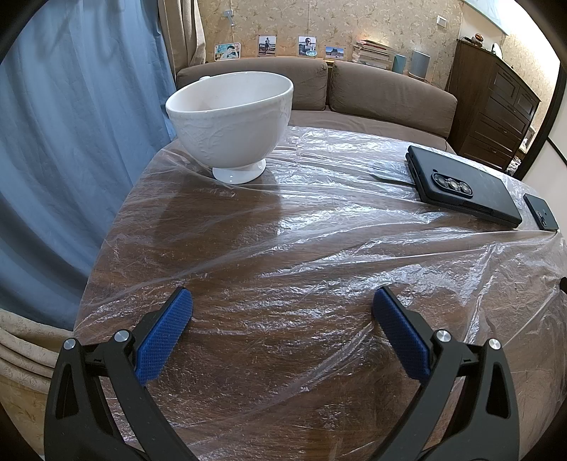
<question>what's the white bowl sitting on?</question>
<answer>the plastic-covered table</answer>
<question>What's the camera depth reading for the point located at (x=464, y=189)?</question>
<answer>5.3 inches</answer>
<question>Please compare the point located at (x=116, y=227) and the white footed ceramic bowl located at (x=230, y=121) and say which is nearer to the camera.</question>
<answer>The white footed ceramic bowl</answer>
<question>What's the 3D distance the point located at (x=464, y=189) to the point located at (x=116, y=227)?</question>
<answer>11.2 inches</answer>
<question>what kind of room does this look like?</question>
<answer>a living room</answer>
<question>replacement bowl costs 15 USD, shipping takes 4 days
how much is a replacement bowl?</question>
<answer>15 USD</answer>
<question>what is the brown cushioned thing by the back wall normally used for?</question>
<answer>sitting on</answer>
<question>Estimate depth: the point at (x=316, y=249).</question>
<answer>4.9 inches</answer>
